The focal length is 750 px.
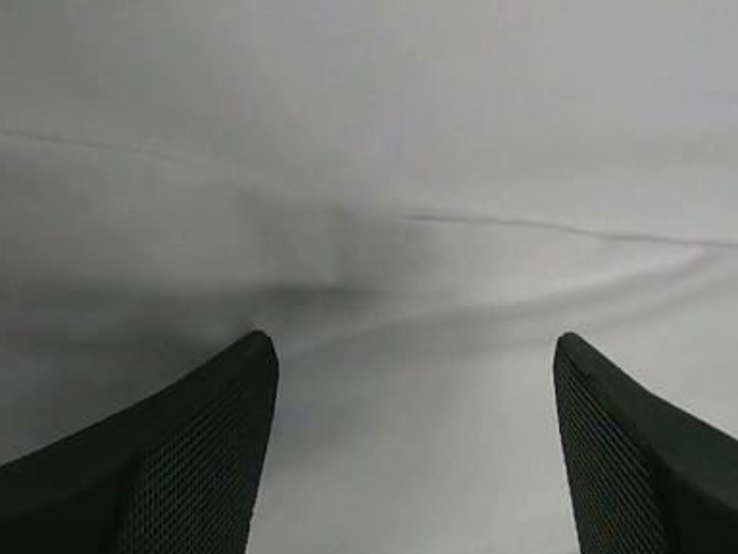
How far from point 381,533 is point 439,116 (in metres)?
0.101

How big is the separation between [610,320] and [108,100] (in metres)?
0.141

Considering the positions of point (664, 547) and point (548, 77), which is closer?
point (664, 547)

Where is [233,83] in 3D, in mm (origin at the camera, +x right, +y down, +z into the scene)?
(-24, -34, 136)

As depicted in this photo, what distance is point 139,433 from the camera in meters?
0.097

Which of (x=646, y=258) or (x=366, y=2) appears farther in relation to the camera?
(x=646, y=258)

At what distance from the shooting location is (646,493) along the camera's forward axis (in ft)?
0.257

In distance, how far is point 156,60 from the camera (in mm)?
128

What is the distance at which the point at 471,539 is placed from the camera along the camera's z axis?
0.203 m

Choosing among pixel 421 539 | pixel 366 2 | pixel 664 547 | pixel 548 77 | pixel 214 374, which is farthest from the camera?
pixel 421 539

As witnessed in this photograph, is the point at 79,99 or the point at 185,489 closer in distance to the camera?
the point at 185,489

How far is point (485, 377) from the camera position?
18.9 cm

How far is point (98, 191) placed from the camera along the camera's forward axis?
13.0 centimetres

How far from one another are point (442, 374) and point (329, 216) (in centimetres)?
5.2

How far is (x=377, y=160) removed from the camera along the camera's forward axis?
0.156 m

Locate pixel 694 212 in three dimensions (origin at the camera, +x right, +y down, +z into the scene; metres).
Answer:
(0.095, -0.019, 0.212)

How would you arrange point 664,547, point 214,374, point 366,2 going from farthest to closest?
point 366,2, point 214,374, point 664,547

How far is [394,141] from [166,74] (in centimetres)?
4.8

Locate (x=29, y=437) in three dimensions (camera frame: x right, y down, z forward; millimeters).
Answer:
(-59, 28, 137)

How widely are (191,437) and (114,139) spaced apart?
0.179 feet

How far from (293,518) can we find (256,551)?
0.39 inches

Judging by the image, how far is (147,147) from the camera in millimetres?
132

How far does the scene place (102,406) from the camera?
0.142 m
